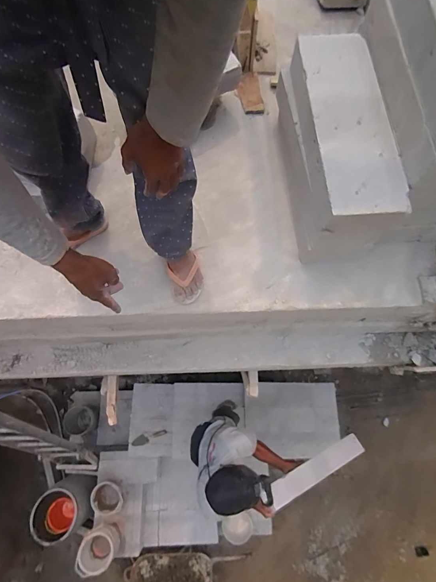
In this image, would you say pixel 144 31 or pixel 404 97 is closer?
pixel 144 31

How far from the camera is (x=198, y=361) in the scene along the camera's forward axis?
132.0 cm

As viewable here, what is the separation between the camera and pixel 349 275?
1055 mm

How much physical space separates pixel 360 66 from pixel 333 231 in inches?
20.87

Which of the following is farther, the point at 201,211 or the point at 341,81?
the point at 201,211

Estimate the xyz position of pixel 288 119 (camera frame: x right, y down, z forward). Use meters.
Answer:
(0.232, -0.565, 1.045)

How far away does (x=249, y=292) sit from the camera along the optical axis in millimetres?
1024

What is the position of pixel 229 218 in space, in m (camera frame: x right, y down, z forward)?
(0.042, -0.259, 1.127)

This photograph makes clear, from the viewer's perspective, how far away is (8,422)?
2.022m

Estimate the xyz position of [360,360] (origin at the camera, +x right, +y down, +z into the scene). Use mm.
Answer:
(606, 293, 1344)

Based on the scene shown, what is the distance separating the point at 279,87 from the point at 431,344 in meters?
1.196

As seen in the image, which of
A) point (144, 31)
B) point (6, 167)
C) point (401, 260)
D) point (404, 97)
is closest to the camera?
point (6, 167)

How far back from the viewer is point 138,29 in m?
0.450

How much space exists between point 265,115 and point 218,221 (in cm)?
50.0

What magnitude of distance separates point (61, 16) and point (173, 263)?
24.49 inches

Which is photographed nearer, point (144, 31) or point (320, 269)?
point (144, 31)

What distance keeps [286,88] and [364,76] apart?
0.237 m

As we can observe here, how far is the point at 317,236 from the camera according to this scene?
2.947 feet

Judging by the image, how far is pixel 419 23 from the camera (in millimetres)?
740

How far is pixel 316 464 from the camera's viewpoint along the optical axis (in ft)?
5.604

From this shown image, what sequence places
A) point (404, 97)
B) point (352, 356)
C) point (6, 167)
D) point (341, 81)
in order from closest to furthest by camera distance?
point (6, 167), point (404, 97), point (341, 81), point (352, 356)

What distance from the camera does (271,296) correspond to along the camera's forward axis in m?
1.016

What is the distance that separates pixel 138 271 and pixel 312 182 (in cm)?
60.4
